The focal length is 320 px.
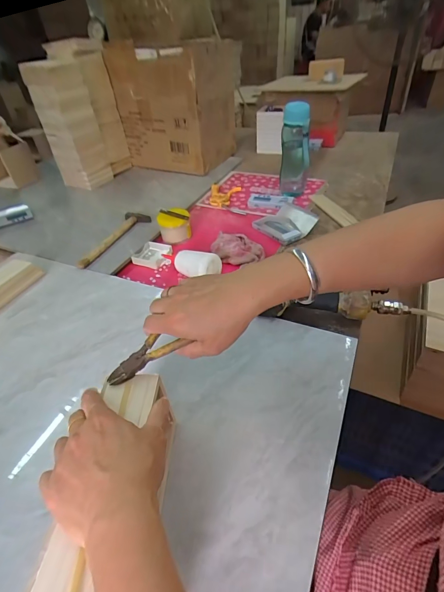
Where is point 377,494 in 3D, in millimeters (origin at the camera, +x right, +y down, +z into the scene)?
(196, 250, 407)

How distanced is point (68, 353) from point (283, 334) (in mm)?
358

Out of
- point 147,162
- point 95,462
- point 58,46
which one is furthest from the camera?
point 147,162

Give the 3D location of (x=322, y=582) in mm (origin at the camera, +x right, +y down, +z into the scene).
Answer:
(112, 317, 357)

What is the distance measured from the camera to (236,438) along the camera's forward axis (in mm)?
411

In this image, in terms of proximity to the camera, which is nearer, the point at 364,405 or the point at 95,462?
the point at 95,462

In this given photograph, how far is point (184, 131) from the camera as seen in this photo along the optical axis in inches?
40.48

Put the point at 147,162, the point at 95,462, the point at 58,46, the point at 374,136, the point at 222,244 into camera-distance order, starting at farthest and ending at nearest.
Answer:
the point at 374,136, the point at 147,162, the point at 58,46, the point at 222,244, the point at 95,462

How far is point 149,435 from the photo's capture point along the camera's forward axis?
0.29m

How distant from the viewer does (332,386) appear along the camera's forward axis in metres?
0.45

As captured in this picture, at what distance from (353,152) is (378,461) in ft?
3.51

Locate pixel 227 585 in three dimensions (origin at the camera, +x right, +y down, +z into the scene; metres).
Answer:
(0.005, 0.271, 0.303)

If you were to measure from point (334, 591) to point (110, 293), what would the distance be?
0.55m

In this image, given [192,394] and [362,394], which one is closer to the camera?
[192,394]

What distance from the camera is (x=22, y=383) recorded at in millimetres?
493

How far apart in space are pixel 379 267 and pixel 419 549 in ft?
0.90

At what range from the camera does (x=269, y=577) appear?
0.992ft

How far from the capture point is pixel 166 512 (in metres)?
0.35

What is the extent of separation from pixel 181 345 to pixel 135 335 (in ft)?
0.68

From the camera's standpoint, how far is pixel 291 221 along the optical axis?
816 mm

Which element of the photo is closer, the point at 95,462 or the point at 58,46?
the point at 95,462

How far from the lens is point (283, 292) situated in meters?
0.32

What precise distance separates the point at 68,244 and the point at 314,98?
3.268 feet
